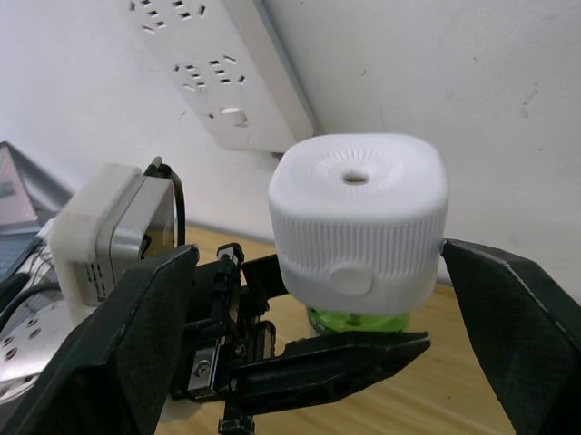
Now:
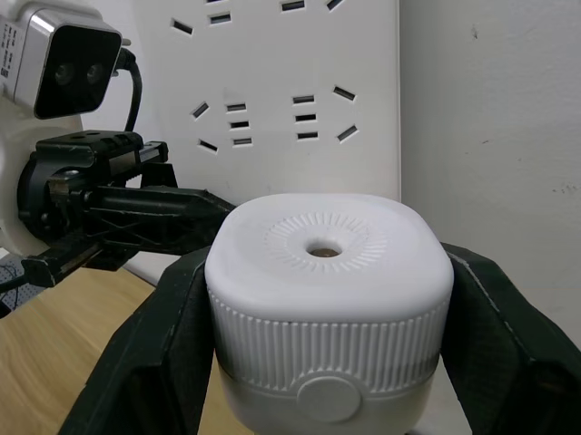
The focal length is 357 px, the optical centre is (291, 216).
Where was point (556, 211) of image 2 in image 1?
[397, 14]
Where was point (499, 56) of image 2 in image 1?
out of view
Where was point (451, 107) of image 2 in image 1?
out of view
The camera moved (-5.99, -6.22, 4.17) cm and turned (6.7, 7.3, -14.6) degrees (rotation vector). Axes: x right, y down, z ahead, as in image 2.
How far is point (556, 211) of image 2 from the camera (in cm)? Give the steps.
In image 1: (397, 14)
Lens distortion: small
Corrected for the turn = (397, 14) rotated by (-6.7, -7.3, 14.6) degrees = (383, 96)
Shift in x = 383 - 556 = -173 px
Pixels from centre = 383 - 291 = 92 px
Depth = (focal length × move right - pixels from centre × move ahead) / shift = (357 × (-5.99) - 92 × 4.17) / (-173) = (-2138.43 - 383.64) / (-173) = -2522.07 / (-173) = 14.6 cm
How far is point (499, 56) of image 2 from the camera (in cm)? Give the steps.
In image 1: out of view, so can't triangulate
Estimated depth ≈ 12.8 cm
